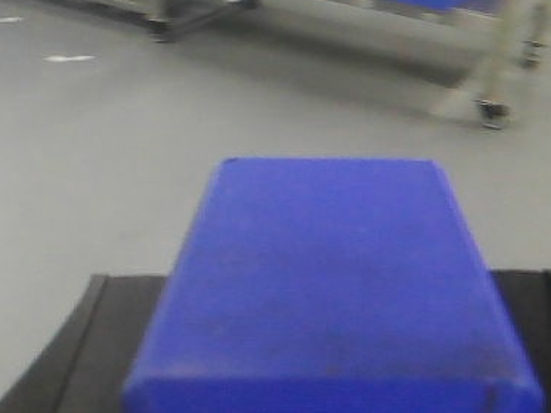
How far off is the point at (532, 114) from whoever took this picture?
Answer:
2.52 m.
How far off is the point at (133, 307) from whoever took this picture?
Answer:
0.10 m.
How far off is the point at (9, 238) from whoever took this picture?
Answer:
1.86 m.
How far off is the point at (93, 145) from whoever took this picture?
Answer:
2.25 m.
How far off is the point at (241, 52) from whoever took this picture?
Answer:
2.89 m.
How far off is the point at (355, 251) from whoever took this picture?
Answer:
0.10 m.
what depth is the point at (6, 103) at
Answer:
2.46 m.
